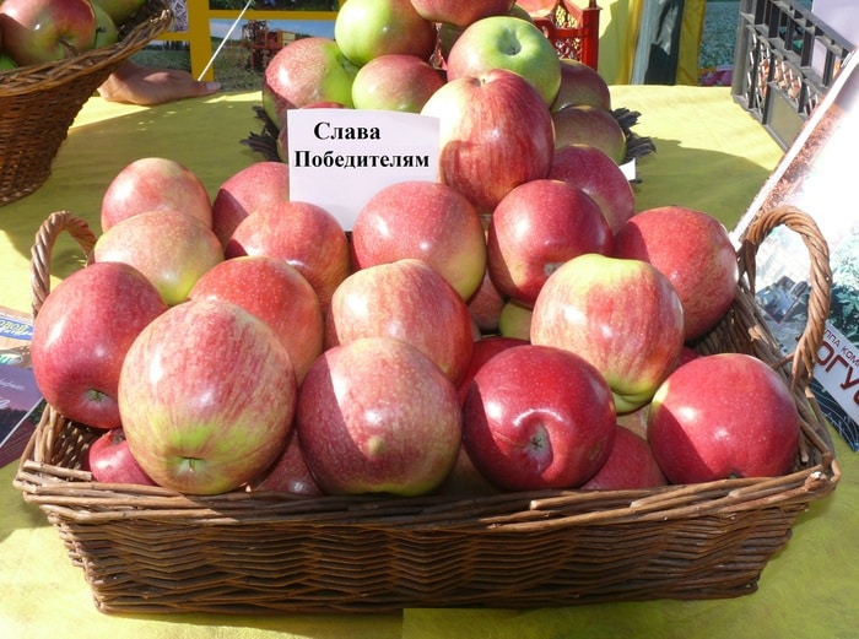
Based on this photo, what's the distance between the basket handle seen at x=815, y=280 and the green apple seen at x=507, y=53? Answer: roughly 369 mm
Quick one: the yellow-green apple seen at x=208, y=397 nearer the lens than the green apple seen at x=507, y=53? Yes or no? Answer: yes
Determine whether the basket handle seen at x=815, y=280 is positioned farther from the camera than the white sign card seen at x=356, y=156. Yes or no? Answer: no
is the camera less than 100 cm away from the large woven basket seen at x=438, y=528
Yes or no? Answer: yes
